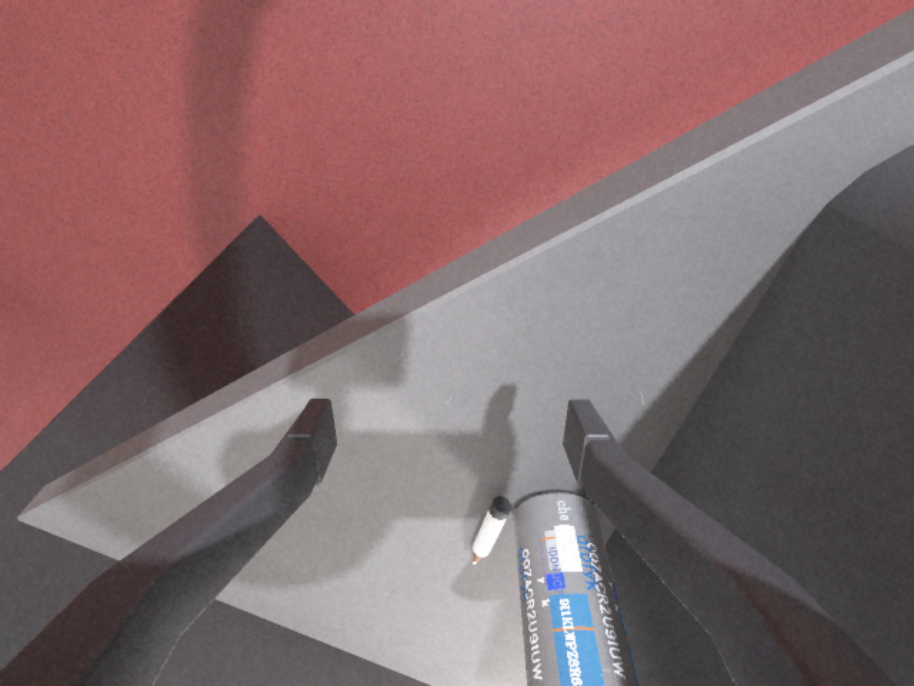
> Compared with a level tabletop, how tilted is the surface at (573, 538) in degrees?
90
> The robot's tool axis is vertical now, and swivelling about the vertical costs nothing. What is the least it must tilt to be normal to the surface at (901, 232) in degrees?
90
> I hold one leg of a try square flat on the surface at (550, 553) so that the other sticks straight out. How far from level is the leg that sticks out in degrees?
0
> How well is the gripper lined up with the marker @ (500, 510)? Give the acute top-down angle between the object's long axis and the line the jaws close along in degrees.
80
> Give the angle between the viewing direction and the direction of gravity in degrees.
39
